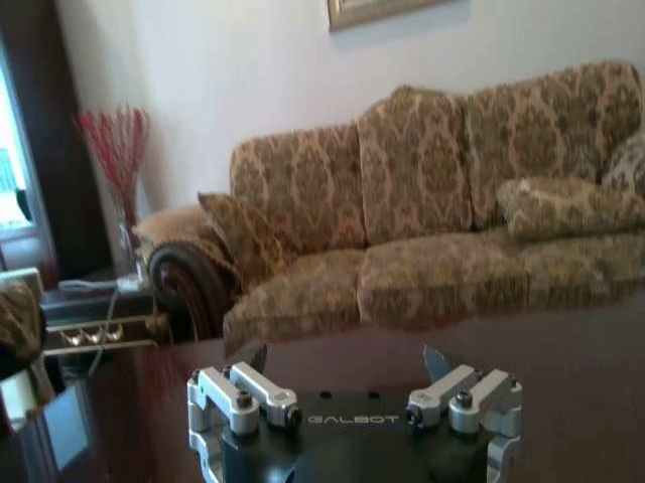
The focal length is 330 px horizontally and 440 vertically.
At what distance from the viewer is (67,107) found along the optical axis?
216.7 cm

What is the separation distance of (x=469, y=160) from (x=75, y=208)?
2.441 m

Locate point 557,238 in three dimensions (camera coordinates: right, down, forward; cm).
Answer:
(84.3, -2.0, 118.5)

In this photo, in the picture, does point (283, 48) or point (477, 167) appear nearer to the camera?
point (477, 167)

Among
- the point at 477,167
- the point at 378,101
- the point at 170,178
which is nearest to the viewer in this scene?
the point at 477,167

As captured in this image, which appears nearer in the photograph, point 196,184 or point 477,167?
point 477,167

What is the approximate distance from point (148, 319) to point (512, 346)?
1347 mm

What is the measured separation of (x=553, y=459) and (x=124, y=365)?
0.887 metres

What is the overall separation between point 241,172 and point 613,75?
1.840 m

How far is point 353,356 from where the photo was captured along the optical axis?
2.178 feet

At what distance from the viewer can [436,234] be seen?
161.6 cm

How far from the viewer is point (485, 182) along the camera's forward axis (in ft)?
5.250

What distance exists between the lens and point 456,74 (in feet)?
6.173

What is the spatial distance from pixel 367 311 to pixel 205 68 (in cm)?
170.2

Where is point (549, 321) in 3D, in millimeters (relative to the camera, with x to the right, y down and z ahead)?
(442, 111, 644)

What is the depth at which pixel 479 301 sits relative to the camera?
1058 mm

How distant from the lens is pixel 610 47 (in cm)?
172.4

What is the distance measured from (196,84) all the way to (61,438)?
1920 millimetres

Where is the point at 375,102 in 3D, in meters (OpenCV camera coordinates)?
(0.300, -0.656, 1.985)

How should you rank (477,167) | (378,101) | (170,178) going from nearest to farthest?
(477,167), (378,101), (170,178)

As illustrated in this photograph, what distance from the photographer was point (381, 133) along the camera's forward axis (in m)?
1.723

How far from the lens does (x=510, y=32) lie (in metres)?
1.801
